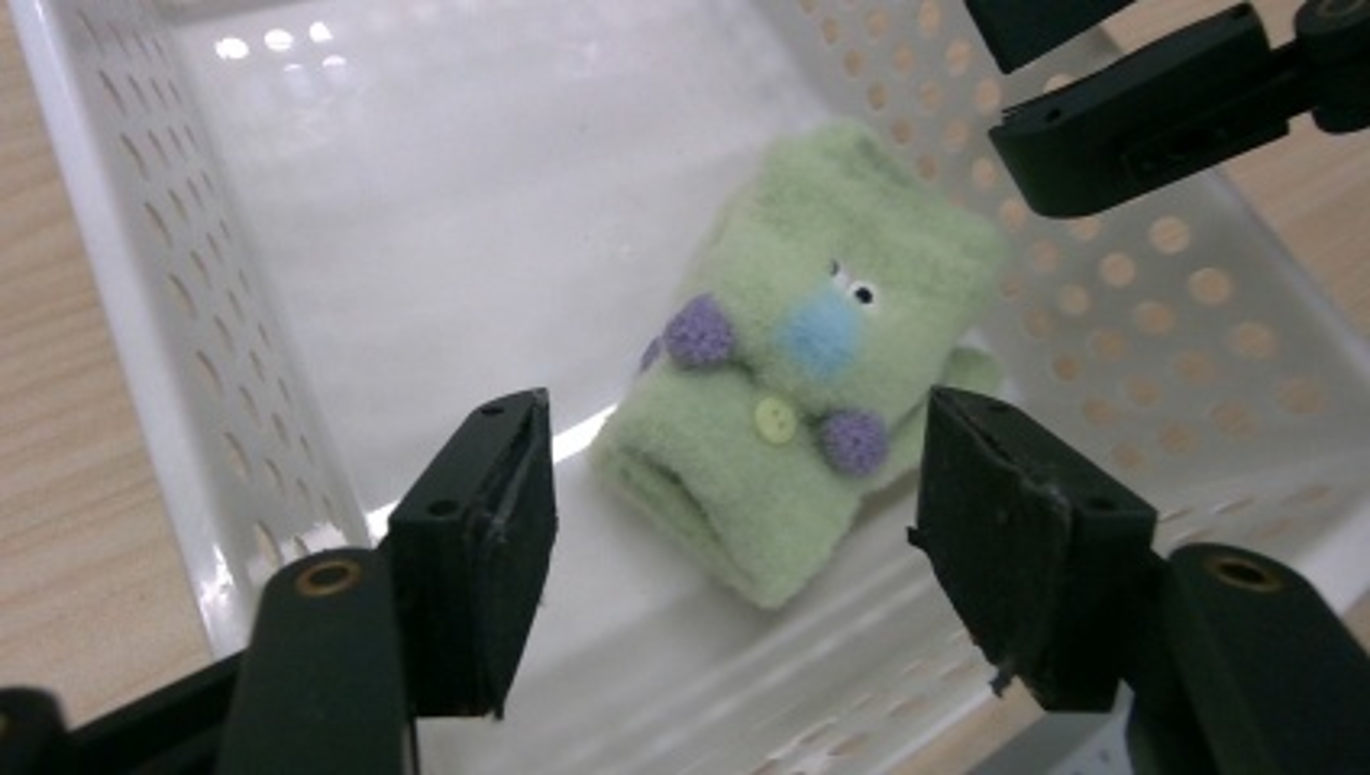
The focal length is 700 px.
Operator: To tow the white perforated basket at x=402, y=188 further from the centre of the photo, which side of it should the rope be tied to, left or right?
Robot: Left
Operator: If the camera were level and pointing due south, would the white perforated basket at x=402, y=188 be toward the west or east?
Robot: East
